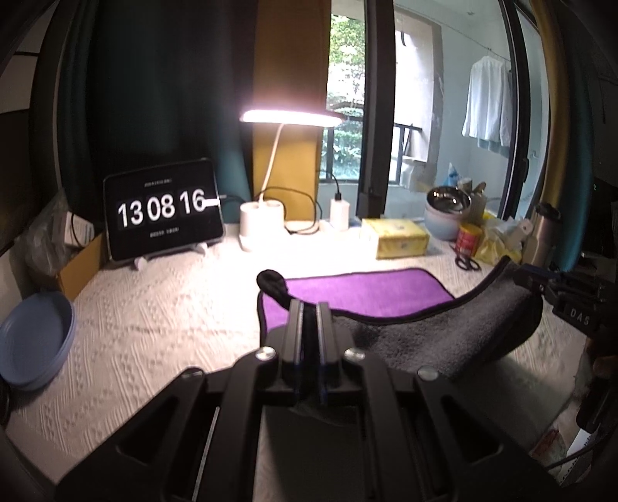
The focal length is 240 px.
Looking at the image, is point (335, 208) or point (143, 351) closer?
point (143, 351)

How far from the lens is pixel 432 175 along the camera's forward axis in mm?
2151

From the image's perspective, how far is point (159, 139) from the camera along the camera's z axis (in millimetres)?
392

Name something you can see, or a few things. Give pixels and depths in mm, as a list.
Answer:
- towel (371,294): 340 mm
- white textured tablecloth (162,309): 283 mm

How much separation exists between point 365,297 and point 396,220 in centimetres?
23.0

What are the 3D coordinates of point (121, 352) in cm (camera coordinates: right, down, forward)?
(-23.0, 12.7, 20.2)

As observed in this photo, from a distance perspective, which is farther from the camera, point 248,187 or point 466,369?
point 248,187

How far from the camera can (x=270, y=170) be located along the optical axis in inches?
17.87

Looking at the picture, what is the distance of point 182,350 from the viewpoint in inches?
9.07

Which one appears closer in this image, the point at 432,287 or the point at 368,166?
the point at 432,287

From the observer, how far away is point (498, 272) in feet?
0.62

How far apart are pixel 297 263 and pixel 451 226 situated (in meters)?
0.37

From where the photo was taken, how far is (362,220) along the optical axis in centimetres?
49.5

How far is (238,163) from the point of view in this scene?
459 millimetres

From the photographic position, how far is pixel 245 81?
355mm

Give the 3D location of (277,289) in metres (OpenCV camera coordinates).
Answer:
(-0.021, 0.028, 0.164)

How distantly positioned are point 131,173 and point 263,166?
0.934 ft

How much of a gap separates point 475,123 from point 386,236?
185.0cm
